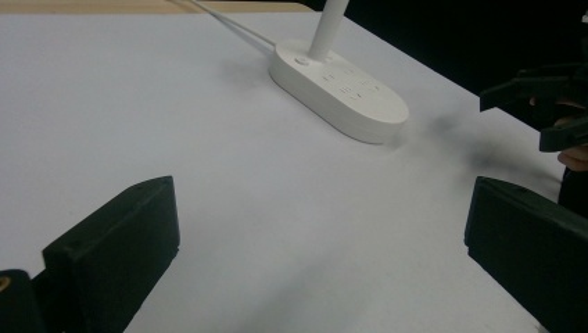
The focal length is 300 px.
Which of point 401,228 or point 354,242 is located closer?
point 354,242

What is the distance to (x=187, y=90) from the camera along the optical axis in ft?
0.954

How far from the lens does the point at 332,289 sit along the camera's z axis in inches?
7.51

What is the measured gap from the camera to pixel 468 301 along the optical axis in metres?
0.215

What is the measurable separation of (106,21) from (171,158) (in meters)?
0.225

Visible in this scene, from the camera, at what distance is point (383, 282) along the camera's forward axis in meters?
0.206

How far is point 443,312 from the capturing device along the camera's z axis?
20.3 cm

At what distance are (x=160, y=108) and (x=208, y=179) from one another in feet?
0.292

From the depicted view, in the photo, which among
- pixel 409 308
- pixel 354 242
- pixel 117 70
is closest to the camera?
pixel 409 308

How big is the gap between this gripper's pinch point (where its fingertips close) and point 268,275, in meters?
0.096

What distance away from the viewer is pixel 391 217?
253mm

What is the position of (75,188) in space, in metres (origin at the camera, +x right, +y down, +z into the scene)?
(-0.137, 0.013, 0.187)

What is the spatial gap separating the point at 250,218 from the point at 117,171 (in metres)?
0.096

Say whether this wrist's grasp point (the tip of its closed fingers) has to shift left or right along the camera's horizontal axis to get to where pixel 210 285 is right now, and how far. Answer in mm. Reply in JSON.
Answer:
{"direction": "left", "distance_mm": 57}

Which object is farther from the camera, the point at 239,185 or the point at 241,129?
the point at 241,129

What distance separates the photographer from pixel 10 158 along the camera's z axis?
0.187 m

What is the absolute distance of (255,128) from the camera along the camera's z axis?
0.281m

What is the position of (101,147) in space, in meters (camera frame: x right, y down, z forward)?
(-0.138, -0.014, 0.214)

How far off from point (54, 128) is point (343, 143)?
0.239m

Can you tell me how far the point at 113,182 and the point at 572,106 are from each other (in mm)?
457

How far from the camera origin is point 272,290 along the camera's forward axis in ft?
0.587

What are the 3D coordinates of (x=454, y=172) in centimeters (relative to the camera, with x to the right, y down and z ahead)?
(17.7, 0.7, 33.2)

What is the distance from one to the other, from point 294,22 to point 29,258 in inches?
19.16

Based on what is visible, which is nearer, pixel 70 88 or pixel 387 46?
pixel 70 88

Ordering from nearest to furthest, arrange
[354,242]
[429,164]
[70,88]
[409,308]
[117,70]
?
[409,308], [354,242], [70,88], [117,70], [429,164]

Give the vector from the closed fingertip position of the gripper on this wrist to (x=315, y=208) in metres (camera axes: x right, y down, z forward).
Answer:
(0.007, 0.025, 0.121)

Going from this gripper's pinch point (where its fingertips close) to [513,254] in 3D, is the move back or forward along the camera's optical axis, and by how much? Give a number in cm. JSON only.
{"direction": "back", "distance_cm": 3.9}
